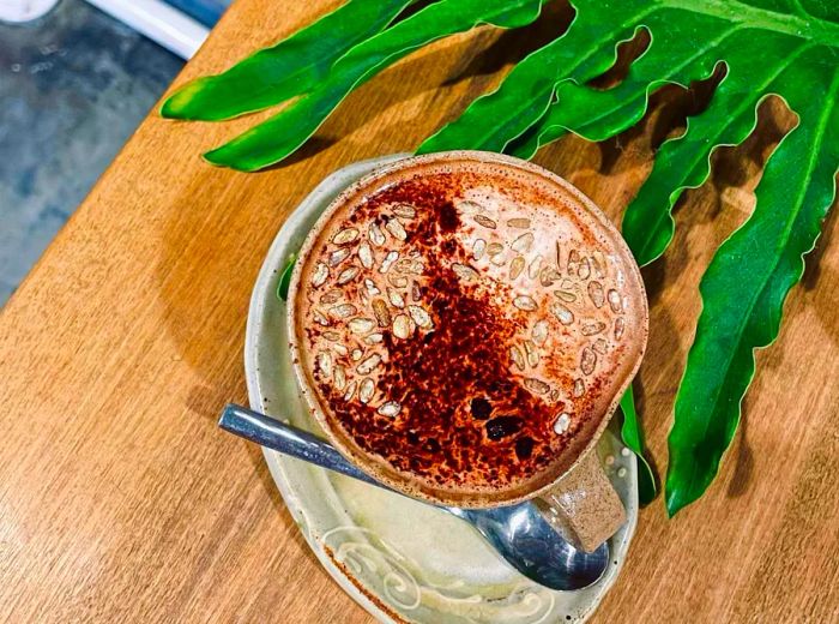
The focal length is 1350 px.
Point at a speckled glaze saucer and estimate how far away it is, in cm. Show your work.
Position in the image: (385, 522)
Opposite edges: (252, 295), (511, 623)
Span in pixels = sqrt((511 - 252)^2 + (623 - 295)^2) = 418 px
Actual span: about 13.3 cm
Depth = focal length * actual span / span in pixels = 1350 * 13.3 / 418 = 43.0 cm
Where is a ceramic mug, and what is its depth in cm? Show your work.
Position in the image: (539, 306)
Opposite edges: (356, 184), (619, 526)
Span in pixels = sqrt((619 - 356)^2 + (526 - 184)^2) = 431 px
Actual span: about 13.0 cm
Depth = focal length * actual span / span in pixels = 1350 * 13.0 / 431 = 40.7 cm
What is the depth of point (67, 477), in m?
0.438
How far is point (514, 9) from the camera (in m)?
0.435
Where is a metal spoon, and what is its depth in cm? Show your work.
Position in the image: (492, 523)
Opposite edges: (225, 412), (599, 574)
Span in pixels = sqrt((599 - 225)^2 + (574 - 412)^2) = 408 px
Actual span: about 12.9 cm
Depth = focal length * actual span / span in pixels = 1350 * 12.9 / 408 = 42.7 cm
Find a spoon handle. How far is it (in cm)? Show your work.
Position in the image: (288, 441)
Opposite edges: (222, 412), (388, 489)
Span in pixels = sqrt((388 - 222)^2 + (489 - 412)^2) = 183 px
Actual span: about 5.6 cm
Depth = focal length * actual span / span in pixels = 1350 * 5.6 / 183 = 41.3 cm
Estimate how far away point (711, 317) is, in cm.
42.0
